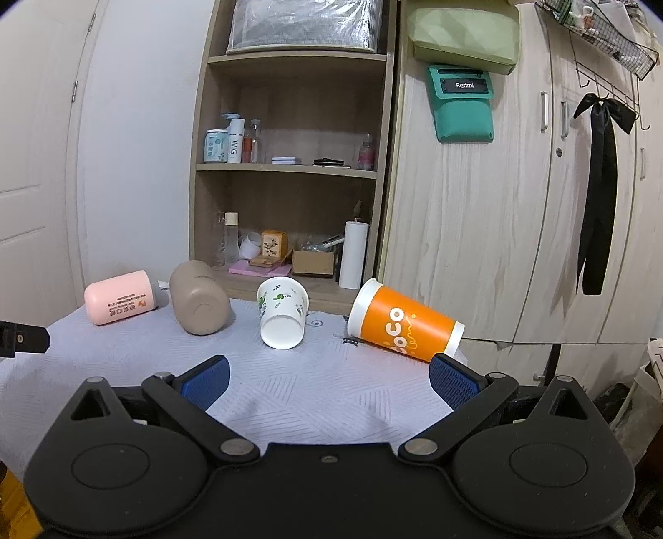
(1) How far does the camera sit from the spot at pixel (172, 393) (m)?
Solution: About 0.072 m.
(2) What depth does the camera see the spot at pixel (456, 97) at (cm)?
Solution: 52.0 cm or so.
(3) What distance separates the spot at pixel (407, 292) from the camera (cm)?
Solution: That's 69.1 cm.
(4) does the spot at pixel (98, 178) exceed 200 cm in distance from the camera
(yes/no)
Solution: No
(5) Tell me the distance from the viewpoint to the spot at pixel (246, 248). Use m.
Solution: Close to 0.940 m.
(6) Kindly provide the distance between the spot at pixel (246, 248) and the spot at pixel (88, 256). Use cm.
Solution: Looks like 96.5 cm.
